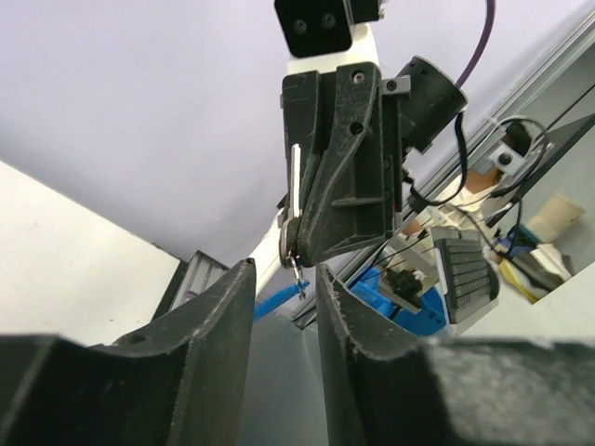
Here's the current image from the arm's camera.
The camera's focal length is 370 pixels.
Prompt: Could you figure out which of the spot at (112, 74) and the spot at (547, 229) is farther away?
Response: The spot at (547, 229).

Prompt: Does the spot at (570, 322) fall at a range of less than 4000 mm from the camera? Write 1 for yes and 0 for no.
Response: 1

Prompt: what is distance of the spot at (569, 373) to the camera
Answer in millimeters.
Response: 32 mm.

